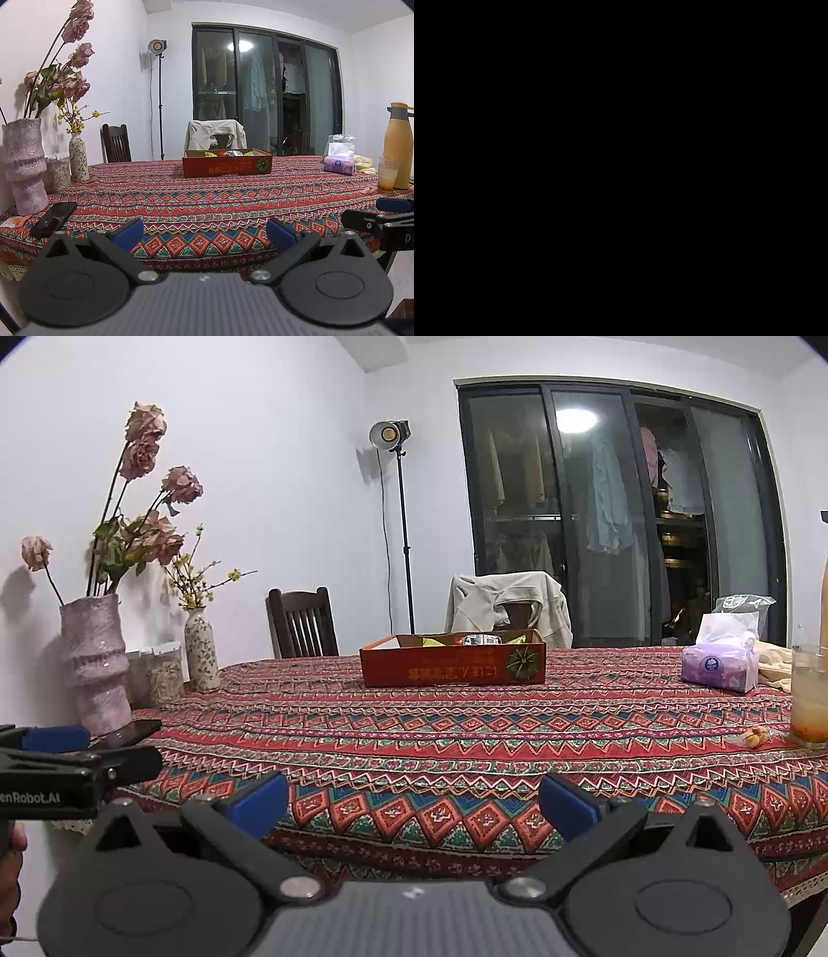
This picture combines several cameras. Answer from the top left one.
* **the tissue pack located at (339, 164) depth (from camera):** 65.5 cm
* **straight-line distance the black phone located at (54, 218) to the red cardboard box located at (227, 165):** 55.3 cm
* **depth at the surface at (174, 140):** 220.0 cm
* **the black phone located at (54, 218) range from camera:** 31.3 cm
